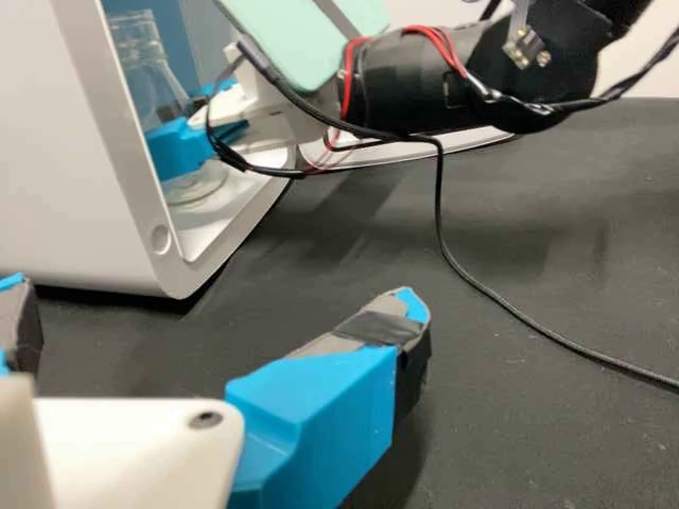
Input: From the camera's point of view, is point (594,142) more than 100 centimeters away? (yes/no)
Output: no
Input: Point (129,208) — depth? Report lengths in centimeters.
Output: approx. 27.0 centimeters
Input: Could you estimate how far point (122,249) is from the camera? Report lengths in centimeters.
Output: approx. 28.9 centimeters
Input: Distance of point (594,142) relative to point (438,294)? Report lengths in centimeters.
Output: approx. 31.0 centimeters
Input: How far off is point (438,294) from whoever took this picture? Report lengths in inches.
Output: approx. 12.4 inches
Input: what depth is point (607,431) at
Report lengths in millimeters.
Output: approx. 218 millimeters
